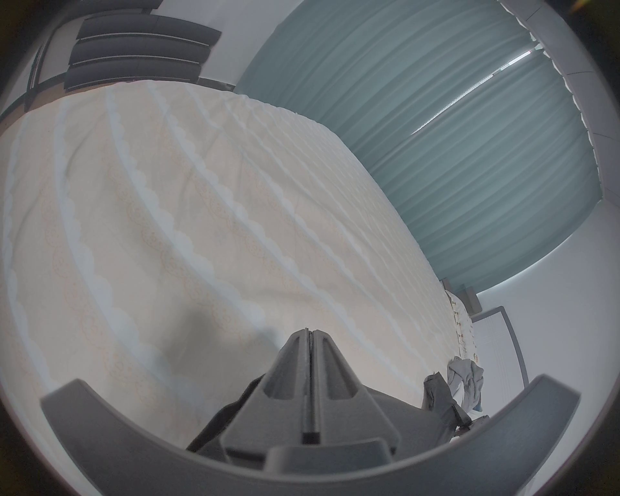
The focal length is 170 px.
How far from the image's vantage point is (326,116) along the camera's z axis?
1180 mm

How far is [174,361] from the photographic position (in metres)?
0.079

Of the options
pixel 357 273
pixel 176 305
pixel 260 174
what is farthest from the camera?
pixel 357 273

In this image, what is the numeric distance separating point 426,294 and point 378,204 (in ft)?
1.422

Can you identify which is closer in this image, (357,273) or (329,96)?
(357,273)

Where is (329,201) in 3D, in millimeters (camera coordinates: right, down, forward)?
(43, -97, 341)

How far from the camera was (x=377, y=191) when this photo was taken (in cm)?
87.1

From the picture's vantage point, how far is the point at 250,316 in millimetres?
132

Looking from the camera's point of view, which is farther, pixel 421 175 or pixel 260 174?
pixel 421 175

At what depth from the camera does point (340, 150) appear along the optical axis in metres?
0.751

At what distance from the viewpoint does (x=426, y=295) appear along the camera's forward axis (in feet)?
1.918

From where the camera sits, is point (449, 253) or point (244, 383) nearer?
point (244, 383)

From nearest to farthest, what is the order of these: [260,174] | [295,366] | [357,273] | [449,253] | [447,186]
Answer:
[295,366], [260,174], [357,273], [447,186], [449,253]

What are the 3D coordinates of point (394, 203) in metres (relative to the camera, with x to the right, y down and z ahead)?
(0.722, -0.381, 1.290)

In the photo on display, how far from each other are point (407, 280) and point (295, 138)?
1.759 feet

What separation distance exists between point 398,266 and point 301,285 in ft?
1.283

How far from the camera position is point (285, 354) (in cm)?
7.1

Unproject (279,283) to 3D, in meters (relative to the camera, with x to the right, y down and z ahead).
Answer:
(-0.030, 0.035, 0.170)

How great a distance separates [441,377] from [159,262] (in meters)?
0.637

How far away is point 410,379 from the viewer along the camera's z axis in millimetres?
243

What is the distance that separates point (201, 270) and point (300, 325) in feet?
0.346

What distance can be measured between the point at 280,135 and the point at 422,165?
4.081 feet

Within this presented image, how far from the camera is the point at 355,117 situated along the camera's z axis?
1100mm
